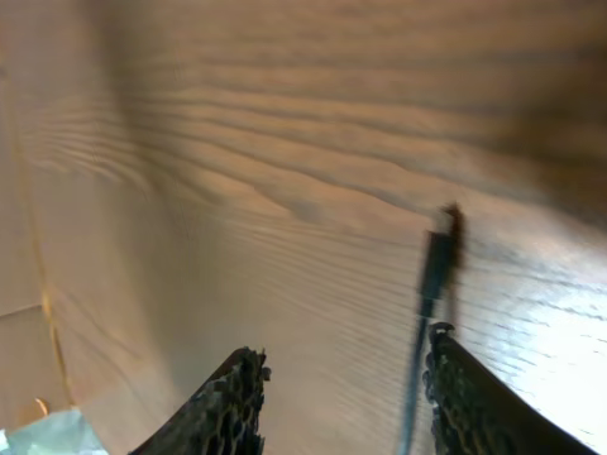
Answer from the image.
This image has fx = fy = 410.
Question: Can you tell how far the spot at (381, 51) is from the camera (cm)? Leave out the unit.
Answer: 14.4

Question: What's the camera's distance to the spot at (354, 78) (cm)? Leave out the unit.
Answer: 15.5

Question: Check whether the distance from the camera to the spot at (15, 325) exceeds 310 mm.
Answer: Yep.

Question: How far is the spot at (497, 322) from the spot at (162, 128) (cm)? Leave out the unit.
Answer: 24.3

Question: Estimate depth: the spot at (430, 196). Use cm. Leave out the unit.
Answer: 14.1

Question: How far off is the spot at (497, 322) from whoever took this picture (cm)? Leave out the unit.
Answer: 13.2

